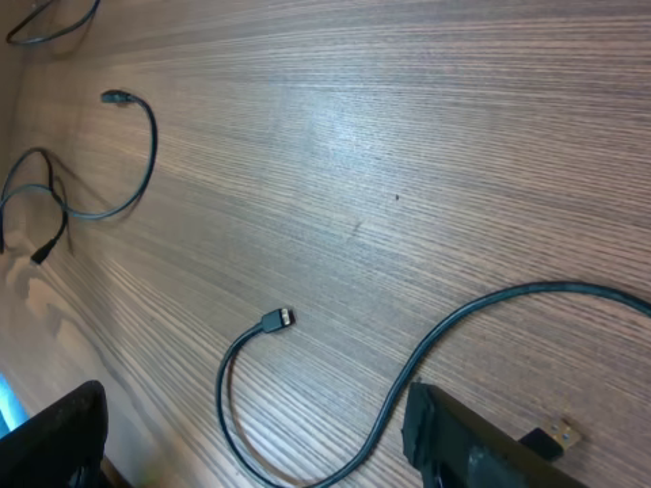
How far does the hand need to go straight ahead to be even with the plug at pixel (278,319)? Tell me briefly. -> I'd say 21.5 centimetres.
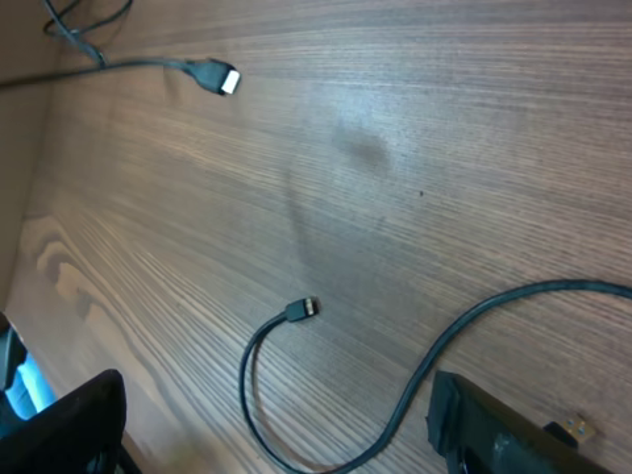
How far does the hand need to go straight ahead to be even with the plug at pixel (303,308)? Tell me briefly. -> I'd say 21.5 centimetres.
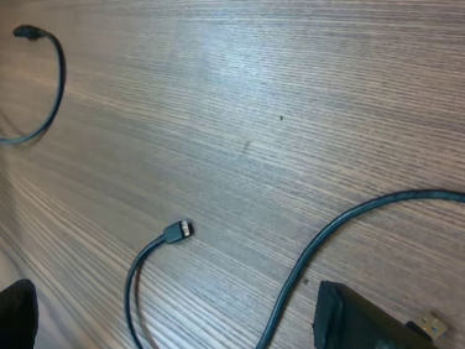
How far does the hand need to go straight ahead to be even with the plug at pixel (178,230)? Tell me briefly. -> I'd say 21.3 centimetres.
